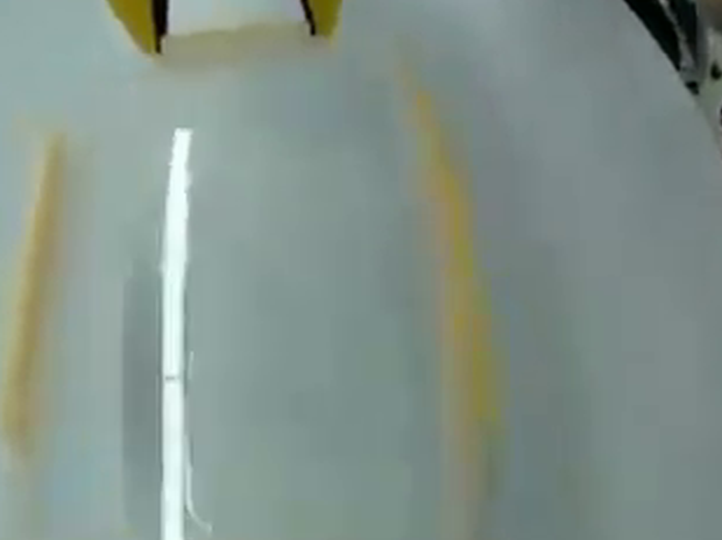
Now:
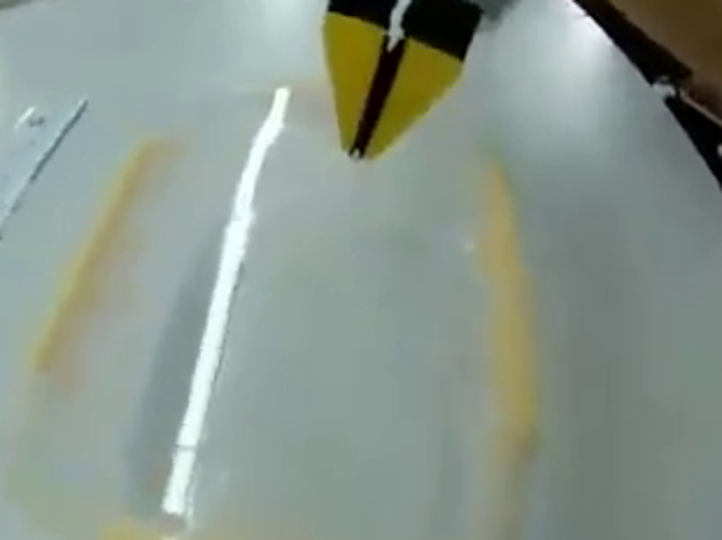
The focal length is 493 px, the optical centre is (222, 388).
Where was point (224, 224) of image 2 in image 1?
[158, 192]
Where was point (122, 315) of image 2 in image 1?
[79, 311]
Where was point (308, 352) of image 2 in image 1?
[266, 316]
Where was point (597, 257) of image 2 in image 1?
[545, 162]
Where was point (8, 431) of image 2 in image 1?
[3, 450]
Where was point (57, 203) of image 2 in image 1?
out of view
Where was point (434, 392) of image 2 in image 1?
[394, 335]
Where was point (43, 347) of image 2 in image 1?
[12, 360]
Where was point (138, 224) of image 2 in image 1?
[72, 209]
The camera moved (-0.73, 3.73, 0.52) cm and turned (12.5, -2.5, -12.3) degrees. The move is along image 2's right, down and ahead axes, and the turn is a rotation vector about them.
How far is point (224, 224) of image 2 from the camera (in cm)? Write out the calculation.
Match in image 1: (158, 192)
Lens distortion: too large to triangulate
Estimated depth ≈ 26.0 cm
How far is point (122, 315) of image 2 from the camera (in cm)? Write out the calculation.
Match in image 1: (79, 311)
Lens distortion: small
With the camera's turn undone = (79, 311) rotated by (-12.5, 2.5, 12.3) degrees = (112, 393)
Disparity in y = 393 − 315 = 78 px
Pixels from centre = 393 − 388 = 5 px
Depth = (focal length × move down − pixels from centre × move ahead) ÷ disparity = (493 × 3.73 − 5 × 0.52) ÷ 78 = (1838.89 − 2.6) ÷ 78 = 1836.29 ÷ 78 = 23.5 cm
